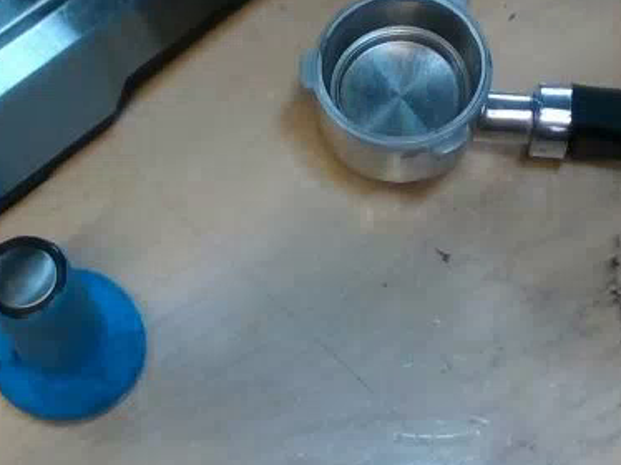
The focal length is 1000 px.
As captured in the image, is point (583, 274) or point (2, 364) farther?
point (583, 274)

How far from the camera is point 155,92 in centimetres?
37.7

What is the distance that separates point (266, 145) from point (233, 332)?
0.073 meters

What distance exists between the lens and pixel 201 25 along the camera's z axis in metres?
0.389

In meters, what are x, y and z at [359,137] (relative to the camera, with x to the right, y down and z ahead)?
(0.016, -0.031, 0.331)

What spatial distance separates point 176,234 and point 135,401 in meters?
0.061

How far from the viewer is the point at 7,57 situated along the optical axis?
1.042 feet

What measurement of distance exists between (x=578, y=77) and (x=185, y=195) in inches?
6.09

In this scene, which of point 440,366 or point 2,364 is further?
point 440,366

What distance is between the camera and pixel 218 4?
361mm

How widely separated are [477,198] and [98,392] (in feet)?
0.491

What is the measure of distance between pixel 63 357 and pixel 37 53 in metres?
0.096

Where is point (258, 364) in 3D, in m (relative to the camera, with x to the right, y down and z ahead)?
(-0.018, 0.045, 0.337)

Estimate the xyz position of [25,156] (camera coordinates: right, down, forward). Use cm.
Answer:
(-9.4, -2.5, 33.6)

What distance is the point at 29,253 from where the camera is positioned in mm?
276

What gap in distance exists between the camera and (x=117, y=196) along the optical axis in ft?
1.182

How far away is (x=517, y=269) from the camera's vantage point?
1.160ft

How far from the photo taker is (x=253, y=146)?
370mm

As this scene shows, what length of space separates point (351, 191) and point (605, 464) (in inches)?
5.01

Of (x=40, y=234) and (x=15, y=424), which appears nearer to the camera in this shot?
(x=15, y=424)

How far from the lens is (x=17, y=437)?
0.325 m
